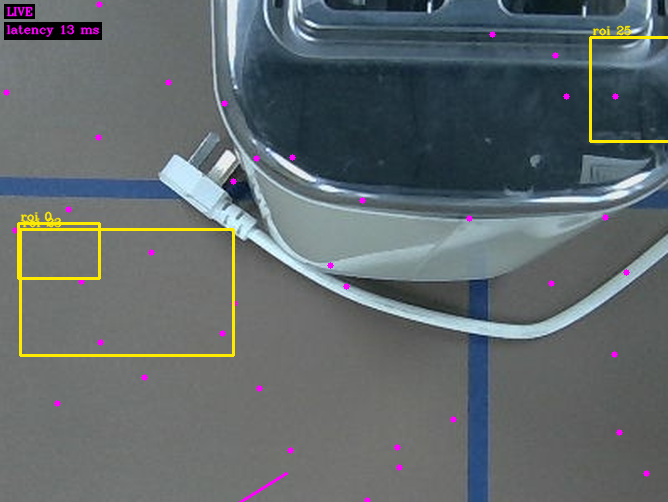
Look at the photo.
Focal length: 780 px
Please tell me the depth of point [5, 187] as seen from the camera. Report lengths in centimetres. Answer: 40.7
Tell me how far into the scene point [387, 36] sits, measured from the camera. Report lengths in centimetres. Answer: 23.1
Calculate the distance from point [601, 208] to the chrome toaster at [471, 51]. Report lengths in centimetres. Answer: 5.8
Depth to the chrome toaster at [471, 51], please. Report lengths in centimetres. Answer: 23.0
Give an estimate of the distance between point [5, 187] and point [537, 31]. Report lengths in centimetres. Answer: 29.1
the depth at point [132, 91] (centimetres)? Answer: 41.6
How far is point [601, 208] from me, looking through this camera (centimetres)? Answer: 22.9
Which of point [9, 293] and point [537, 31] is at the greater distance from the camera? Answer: point [9, 293]
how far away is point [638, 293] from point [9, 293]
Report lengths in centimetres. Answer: 32.3
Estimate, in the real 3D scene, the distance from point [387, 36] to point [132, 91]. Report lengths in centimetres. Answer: 22.3
